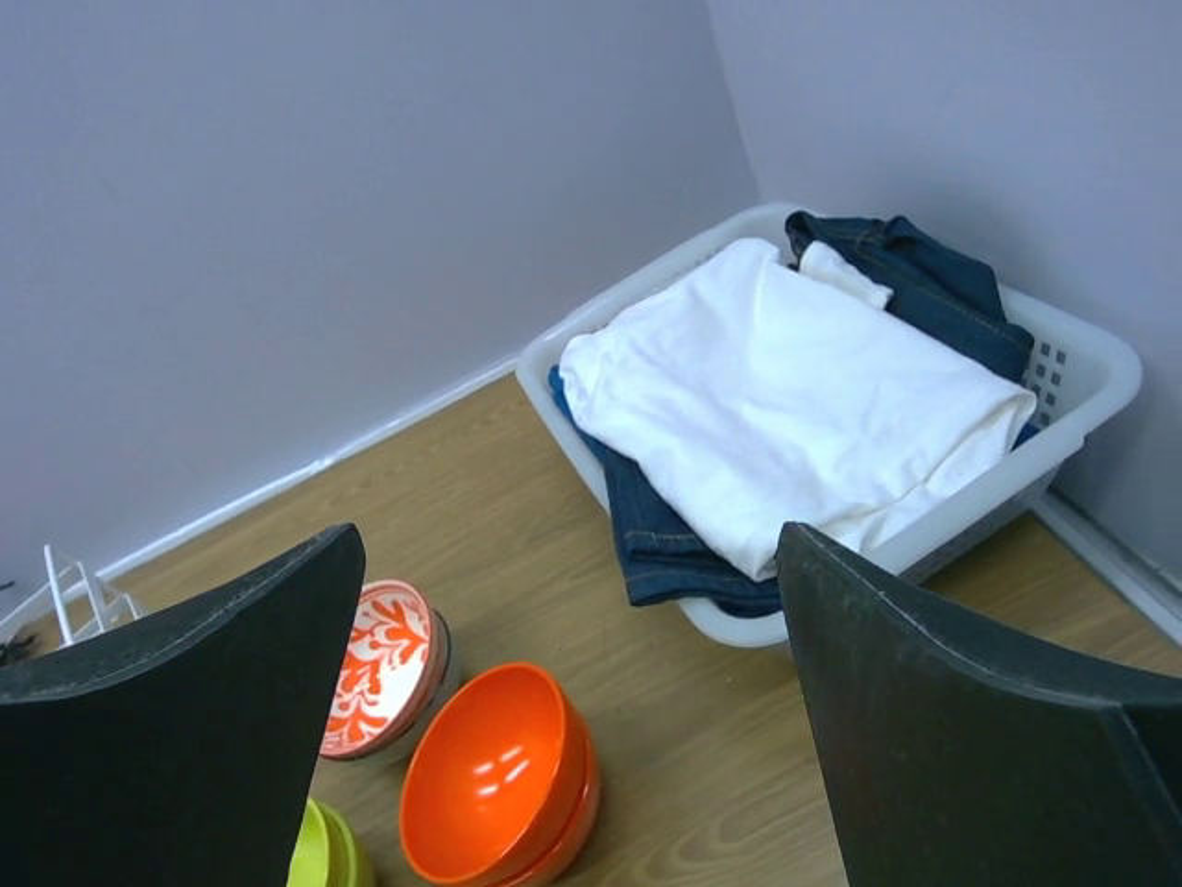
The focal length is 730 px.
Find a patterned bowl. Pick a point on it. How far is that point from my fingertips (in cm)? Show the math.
Where the fingertips would meet: pixel (566, 543), depth ~ 14.9 cm
Patterned bowl: pixel (392, 666), depth ~ 50.4 cm
Forward = object depth - fingertip depth = 50.4 - 14.9 = 35.5 cm
Right of the fingertips ~ -13.6 cm
Down from the fingertips ~ 13.3 cm
Straight-line distance = sqrt(forward**2 + right**2 + down**2) = sqrt(35.5**2 + (-13.6)**2 + 13.3**2) = 40.3 cm
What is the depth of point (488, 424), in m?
0.722
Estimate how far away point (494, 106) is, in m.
0.649
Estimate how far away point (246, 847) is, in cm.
10.1
